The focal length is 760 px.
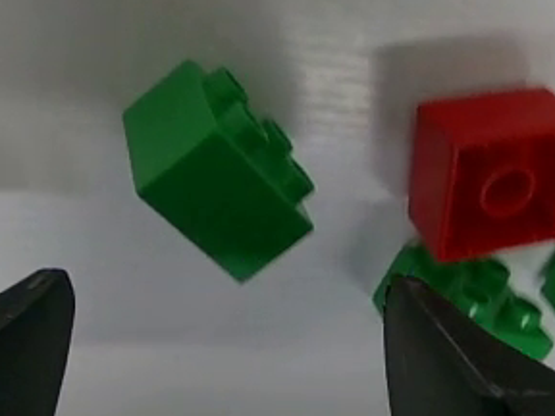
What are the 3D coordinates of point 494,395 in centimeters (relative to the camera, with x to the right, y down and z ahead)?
(2.4, 2.1, 8.6)

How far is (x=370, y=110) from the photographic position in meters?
0.17

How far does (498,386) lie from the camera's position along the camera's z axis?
0.09 m

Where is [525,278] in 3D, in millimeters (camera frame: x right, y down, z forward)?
(70, 20, 217)

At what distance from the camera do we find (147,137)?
144mm

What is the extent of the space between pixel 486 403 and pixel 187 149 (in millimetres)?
70

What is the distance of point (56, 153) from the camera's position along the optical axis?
0.521 feet

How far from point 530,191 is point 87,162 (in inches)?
3.83

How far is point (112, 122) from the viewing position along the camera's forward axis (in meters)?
0.16

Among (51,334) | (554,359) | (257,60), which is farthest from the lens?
(554,359)

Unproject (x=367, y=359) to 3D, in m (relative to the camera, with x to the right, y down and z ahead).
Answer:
(0.026, 0.044, 0.221)

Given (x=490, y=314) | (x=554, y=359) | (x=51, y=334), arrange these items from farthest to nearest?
(x=554, y=359) > (x=490, y=314) > (x=51, y=334)

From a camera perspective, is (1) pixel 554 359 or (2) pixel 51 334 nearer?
(2) pixel 51 334

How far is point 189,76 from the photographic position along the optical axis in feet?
0.49

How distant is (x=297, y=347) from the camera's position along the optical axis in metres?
0.21

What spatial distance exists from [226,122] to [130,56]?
1.12 inches

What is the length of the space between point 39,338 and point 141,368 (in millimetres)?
75

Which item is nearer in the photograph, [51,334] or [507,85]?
[51,334]

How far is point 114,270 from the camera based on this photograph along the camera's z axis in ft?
0.59

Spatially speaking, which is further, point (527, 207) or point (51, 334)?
point (527, 207)

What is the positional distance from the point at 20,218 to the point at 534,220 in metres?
0.12

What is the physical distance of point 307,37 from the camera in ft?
0.52
